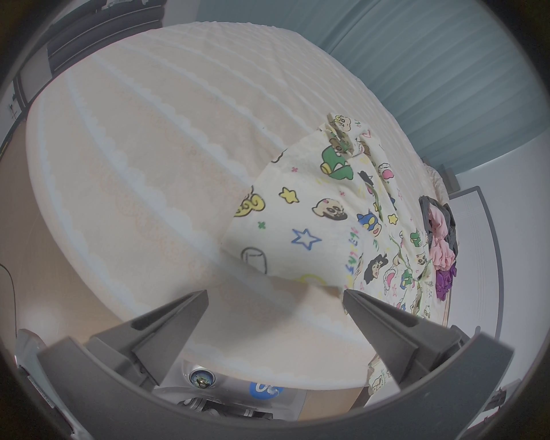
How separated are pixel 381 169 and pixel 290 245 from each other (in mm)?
262

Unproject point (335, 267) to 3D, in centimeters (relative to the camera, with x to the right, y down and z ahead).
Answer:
(5.0, 3.9, 11.3)

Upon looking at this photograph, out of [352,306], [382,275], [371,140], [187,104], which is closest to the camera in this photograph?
[352,306]

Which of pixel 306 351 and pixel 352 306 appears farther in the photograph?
pixel 306 351

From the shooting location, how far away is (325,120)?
0.818ft

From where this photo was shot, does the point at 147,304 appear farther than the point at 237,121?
No

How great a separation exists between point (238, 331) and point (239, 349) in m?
0.02

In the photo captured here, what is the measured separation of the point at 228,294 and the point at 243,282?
1.6 cm

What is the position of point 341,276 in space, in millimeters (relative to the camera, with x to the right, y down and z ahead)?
(53, 44, 106)

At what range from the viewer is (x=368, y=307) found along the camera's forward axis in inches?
2.48

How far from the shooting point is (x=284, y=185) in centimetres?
15.9

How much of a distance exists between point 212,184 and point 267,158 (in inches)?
2.81

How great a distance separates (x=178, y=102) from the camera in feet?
0.43

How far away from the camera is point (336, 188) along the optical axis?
188mm

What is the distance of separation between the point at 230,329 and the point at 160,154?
0.17m

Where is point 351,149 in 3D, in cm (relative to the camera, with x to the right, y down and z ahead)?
(12.8, -11.6, 21.6)

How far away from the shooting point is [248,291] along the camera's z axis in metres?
0.12

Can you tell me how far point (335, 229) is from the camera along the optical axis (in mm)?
147

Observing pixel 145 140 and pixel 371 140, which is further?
pixel 371 140

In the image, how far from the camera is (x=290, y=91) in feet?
0.76

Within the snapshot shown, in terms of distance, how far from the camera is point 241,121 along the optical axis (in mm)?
163

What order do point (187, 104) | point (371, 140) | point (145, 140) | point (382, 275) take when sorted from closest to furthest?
point (145, 140), point (187, 104), point (382, 275), point (371, 140)

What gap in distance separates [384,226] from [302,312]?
0.20 meters
